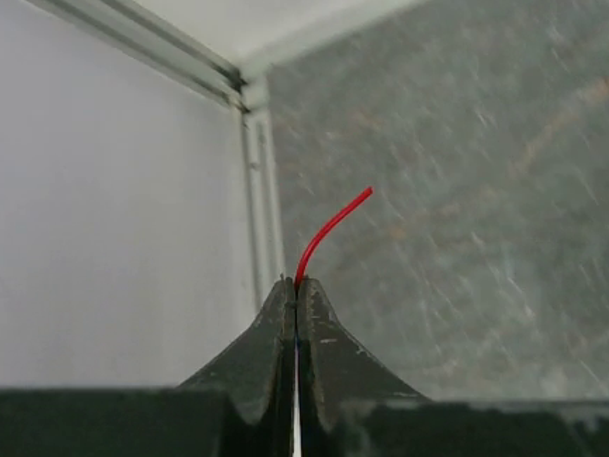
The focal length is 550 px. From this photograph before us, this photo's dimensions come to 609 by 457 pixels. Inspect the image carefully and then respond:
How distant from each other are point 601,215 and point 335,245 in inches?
7.32

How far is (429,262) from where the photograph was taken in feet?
1.271

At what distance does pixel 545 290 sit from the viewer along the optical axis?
1.126 feet

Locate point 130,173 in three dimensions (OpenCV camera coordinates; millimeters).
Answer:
(-138, -44, 437)

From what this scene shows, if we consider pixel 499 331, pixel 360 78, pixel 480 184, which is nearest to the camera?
pixel 499 331

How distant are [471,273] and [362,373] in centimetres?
30.2

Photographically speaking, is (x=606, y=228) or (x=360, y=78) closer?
(x=606, y=228)

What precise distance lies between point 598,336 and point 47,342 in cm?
33.6

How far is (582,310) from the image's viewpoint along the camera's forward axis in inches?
13.00

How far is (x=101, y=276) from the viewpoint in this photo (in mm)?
393

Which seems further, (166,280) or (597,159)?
(166,280)

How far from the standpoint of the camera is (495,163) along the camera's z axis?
1.225 ft

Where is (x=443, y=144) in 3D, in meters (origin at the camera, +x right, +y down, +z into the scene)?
(0.100, -0.061, 0.396)

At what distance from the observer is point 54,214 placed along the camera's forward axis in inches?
14.62

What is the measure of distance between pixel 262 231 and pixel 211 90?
0.516 ft

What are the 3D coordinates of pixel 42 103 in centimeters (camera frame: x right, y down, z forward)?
(-18.3, -8.7, 38.2)

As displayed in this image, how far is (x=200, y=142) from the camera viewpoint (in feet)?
1.701

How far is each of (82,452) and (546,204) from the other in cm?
36.2

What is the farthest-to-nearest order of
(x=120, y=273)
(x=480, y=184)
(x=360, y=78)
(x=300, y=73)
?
1. (x=300, y=73)
2. (x=360, y=78)
3. (x=120, y=273)
4. (x=480, y=184)

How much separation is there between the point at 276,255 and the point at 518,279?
0.193 m

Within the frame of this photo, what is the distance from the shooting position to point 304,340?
10.3cm

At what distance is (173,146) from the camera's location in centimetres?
48.7

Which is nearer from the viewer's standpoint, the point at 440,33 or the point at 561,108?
the point at 561,108
